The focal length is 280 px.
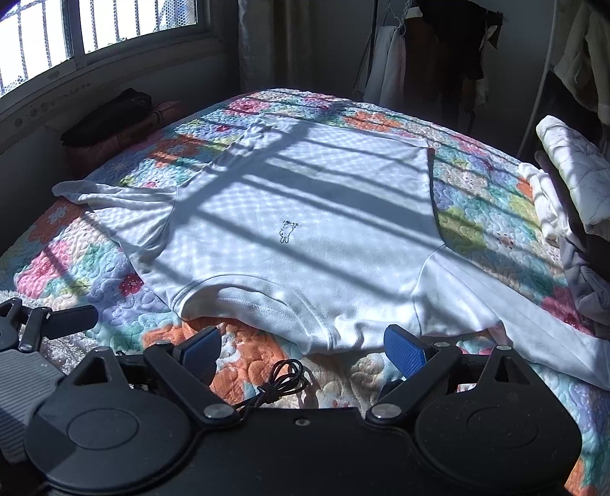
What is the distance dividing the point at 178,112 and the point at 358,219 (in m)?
0.813

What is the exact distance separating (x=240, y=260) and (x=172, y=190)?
0.849ft

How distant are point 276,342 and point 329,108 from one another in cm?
83.3

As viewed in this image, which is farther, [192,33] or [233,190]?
[192,33]

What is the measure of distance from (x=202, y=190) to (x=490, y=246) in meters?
0.580

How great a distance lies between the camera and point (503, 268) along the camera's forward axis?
1.397ft

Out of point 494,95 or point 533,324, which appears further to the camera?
point 494,95

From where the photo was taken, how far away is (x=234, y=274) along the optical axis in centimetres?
39.5

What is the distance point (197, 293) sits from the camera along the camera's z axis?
36.7 centimetres

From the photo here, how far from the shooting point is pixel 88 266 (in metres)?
0.422

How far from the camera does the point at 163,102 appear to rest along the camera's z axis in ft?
2.859

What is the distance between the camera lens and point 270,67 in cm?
115.0

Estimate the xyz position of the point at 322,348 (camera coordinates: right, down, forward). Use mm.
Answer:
(24, 99, 326)

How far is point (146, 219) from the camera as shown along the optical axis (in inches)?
19.38

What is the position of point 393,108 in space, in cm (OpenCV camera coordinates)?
(40.7, -69.1, 107.5)

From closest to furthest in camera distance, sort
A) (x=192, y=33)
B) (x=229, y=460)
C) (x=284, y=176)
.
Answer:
(x=229, y=460) → (x=284, y=176) → (x=192, y=33)

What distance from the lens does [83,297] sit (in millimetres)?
372

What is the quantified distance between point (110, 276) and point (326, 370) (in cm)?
38.1

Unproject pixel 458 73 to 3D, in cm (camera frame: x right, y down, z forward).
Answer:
(65.9, -80.3, 85.5)

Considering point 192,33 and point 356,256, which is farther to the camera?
point 192,33

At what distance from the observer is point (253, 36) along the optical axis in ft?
3.359

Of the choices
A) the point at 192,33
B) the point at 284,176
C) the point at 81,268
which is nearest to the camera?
the point at 81,268

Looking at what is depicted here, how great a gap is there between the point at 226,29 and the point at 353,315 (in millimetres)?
1514
